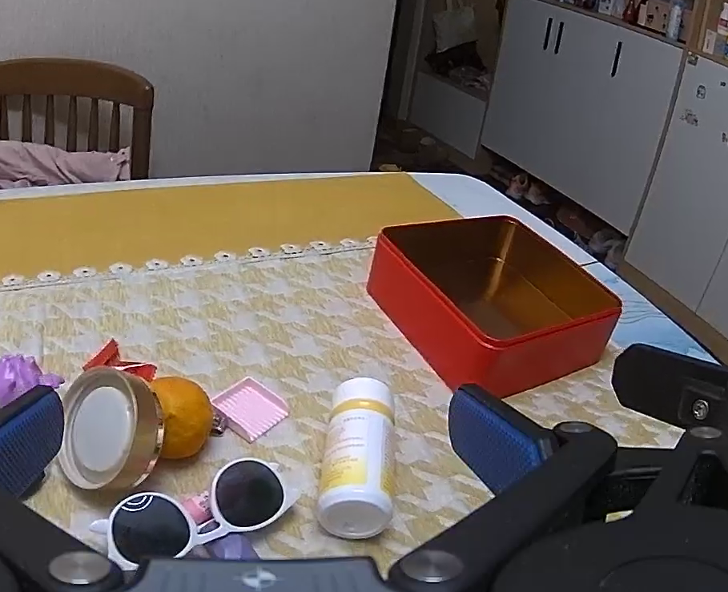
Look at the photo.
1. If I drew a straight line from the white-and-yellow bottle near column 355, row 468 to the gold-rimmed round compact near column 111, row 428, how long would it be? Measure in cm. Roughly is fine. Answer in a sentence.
The segment joining the white-and-yellow bottle near column 355, row 468 and the gold-rimmed round compact near column 111, row 428 has a length of 15 cm.
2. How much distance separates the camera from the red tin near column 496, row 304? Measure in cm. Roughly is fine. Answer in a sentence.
The red tin near column 496, row 304 lies at roughly 63 cm from the camera.
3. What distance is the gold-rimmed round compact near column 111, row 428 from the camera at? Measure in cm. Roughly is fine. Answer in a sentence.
From the viewpoint of this photo, the gold-rimmed round compact near column 111, row 428 is 32 cm away.
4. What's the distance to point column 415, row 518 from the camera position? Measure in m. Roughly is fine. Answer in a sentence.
Point column 415, row 518 sits 0.38 m from the camera.
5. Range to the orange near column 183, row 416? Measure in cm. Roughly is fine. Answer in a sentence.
In this image, the depth of the orange near column 183, row 416 is roughly 35 cm.
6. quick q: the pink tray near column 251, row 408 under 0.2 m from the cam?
No.
